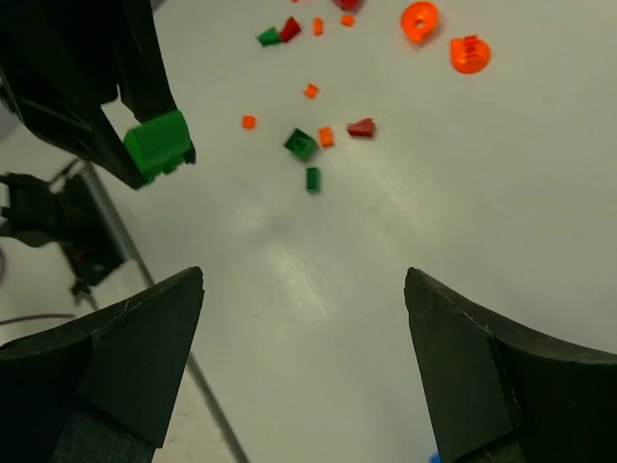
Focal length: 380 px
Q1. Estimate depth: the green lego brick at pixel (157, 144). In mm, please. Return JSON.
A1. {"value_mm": 208}

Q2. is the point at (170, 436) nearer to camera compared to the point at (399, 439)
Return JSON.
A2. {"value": false}

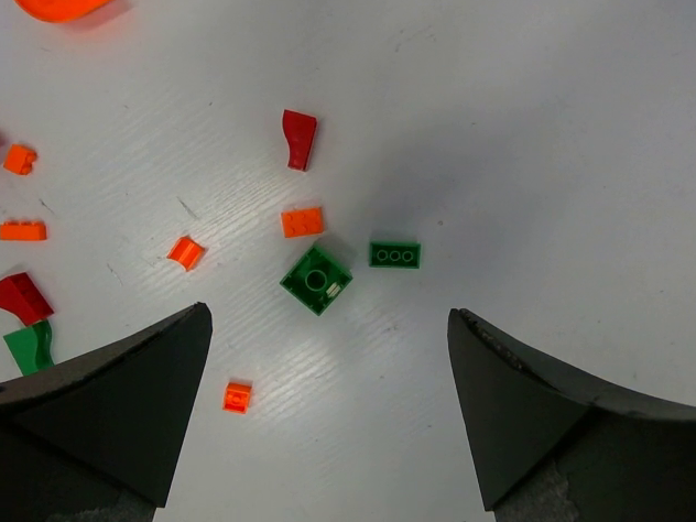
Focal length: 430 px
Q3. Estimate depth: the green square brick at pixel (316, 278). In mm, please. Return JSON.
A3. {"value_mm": 265}

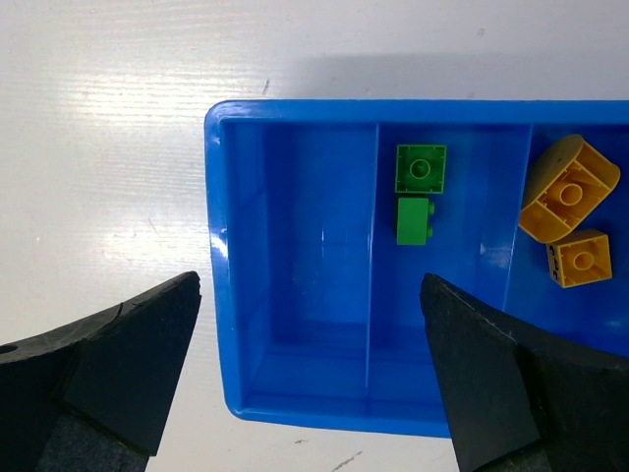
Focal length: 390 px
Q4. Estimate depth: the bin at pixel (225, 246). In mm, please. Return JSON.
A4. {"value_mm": 221}

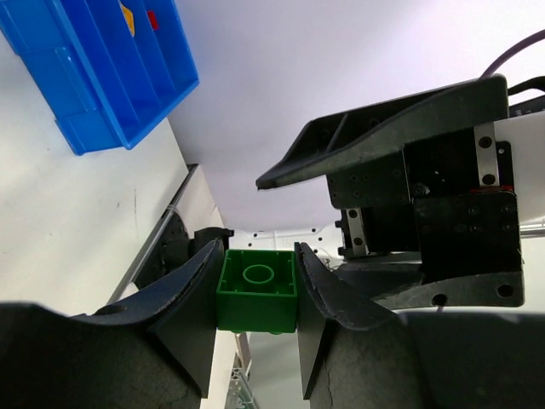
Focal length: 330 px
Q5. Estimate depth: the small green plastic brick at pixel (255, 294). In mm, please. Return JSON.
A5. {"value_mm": 121}

